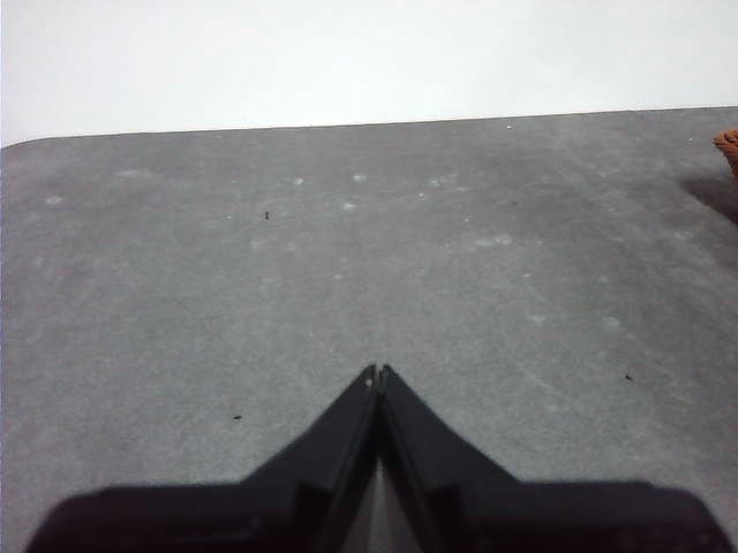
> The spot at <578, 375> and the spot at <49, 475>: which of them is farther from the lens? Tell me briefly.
The spot at <578, 375>.
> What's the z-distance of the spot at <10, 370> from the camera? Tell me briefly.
About 305 mm from the camera.
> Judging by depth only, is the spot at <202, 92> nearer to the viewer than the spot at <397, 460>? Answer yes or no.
no
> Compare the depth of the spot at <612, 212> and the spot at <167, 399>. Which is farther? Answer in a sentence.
The spot at <612, 212> is deeper.
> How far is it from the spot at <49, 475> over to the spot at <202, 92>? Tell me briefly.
Estimated: 525 mm.
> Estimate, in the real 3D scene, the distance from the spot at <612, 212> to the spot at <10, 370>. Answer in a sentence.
They're about 471 mm apart.
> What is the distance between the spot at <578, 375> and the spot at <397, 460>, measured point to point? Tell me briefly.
Around 235 mm.
